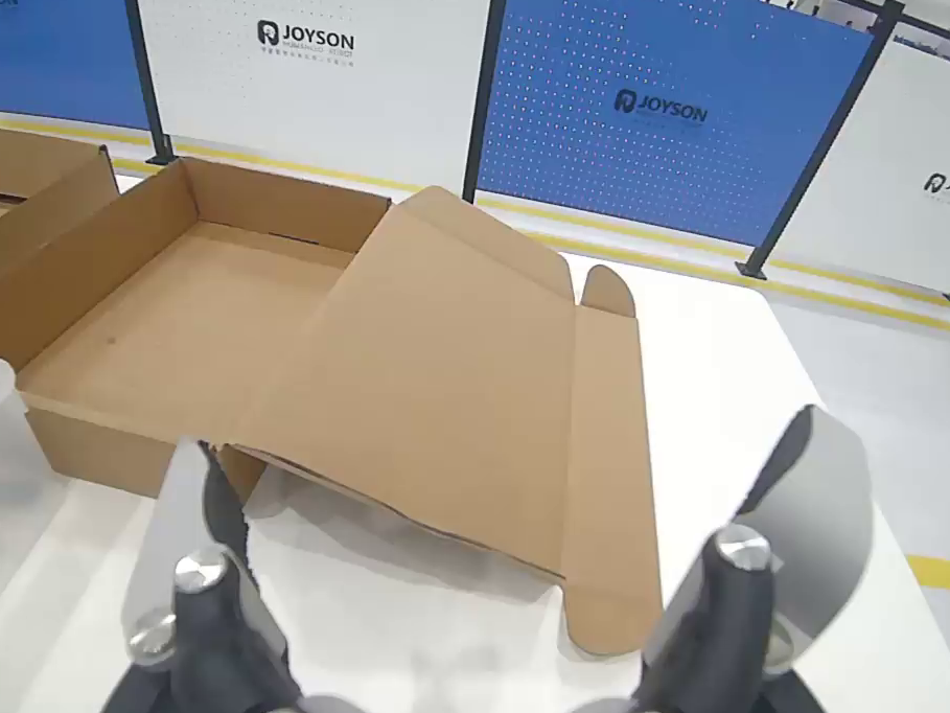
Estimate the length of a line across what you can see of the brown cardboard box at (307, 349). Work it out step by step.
Real span ≈ 48.1 cm
Edge pixels: (26, 253), (648, 466)
Span in the image = √((648 - 26)² + (466 - 253)²) = 657 px
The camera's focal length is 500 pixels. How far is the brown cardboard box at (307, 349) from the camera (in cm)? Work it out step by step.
Distance from the camera = focal length × real span / span in the image = 500 × 48.1 / 657 = 36.6 cm
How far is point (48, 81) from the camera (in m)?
2.17
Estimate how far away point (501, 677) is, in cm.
26.4
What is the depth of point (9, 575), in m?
0.25
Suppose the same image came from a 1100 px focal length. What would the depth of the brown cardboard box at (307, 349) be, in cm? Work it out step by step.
Distance from the camera = focal length × real span / span in the image = 1100 × 48.1 / 657 = 80.5 cm
